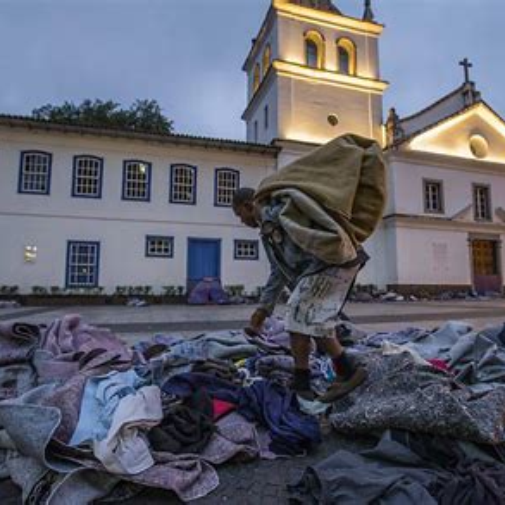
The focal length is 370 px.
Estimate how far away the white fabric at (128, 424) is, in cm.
153.3
